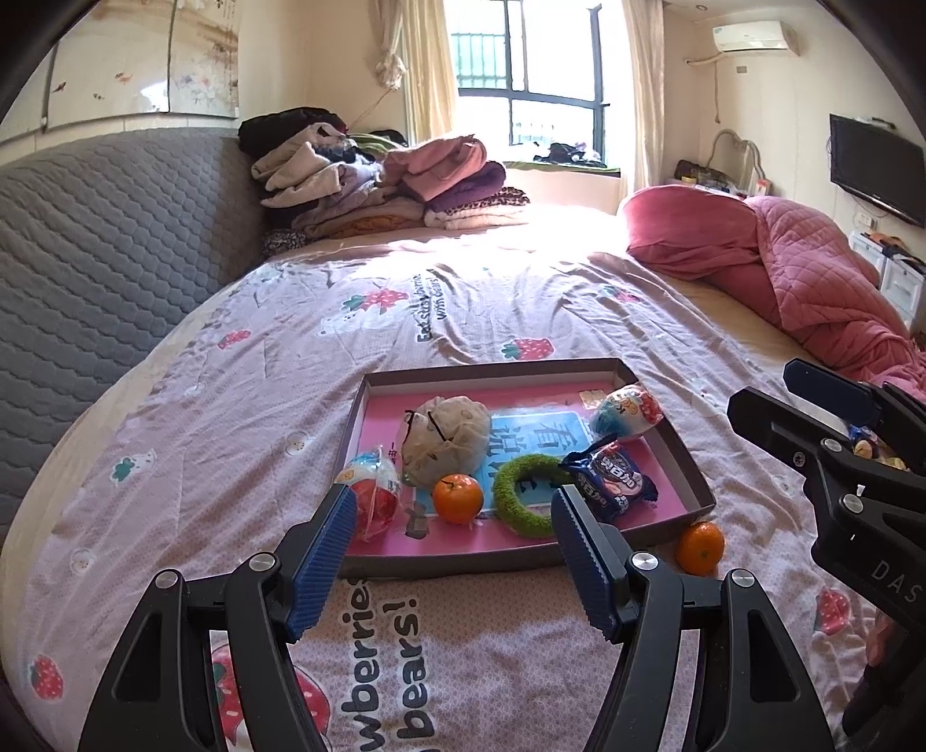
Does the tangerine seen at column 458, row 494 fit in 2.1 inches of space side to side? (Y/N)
Y

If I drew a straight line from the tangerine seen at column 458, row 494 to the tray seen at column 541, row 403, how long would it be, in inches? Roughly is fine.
7 inches

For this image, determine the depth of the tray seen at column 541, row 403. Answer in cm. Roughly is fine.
38 centimeters

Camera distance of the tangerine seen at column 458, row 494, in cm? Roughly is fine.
25 centimeters

